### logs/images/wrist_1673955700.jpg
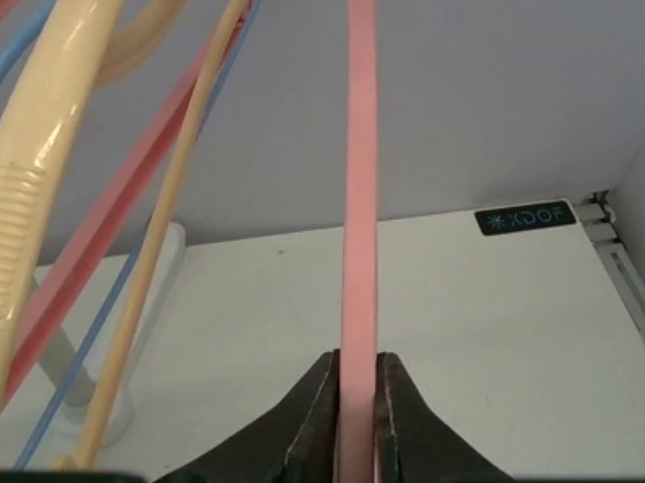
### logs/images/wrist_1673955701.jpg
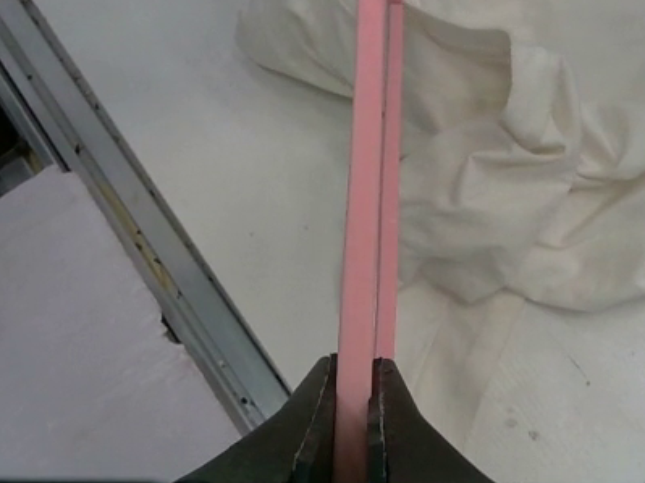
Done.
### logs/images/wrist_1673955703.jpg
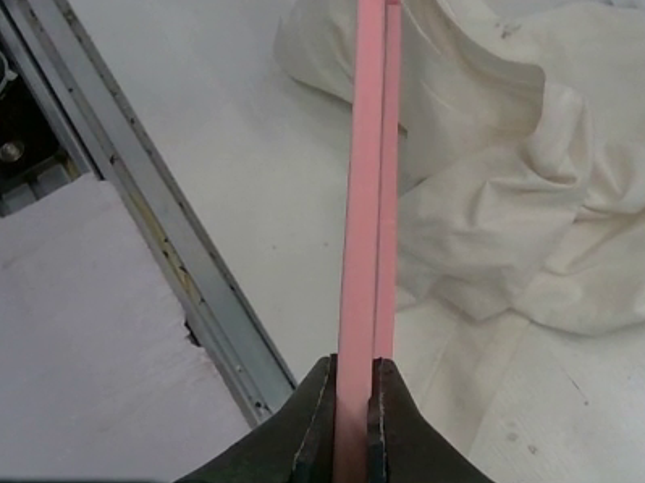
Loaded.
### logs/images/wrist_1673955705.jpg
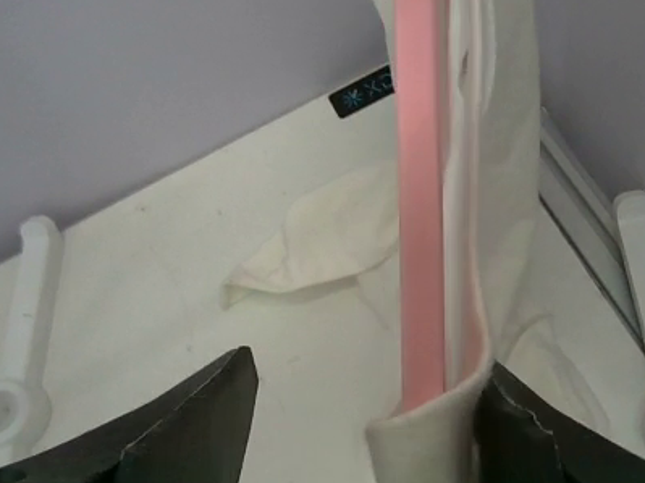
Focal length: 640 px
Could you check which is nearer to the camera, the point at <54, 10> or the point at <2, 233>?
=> point at <54, 10>
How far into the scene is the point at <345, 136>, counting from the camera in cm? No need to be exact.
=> 61
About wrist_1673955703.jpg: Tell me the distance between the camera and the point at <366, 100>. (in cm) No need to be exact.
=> 15
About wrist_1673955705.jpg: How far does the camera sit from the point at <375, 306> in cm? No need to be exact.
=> 53
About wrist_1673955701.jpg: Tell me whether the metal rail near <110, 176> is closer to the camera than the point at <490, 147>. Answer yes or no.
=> No.
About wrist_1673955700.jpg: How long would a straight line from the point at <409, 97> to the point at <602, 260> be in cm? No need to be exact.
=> 29
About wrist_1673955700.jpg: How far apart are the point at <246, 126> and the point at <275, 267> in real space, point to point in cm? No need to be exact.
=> 14
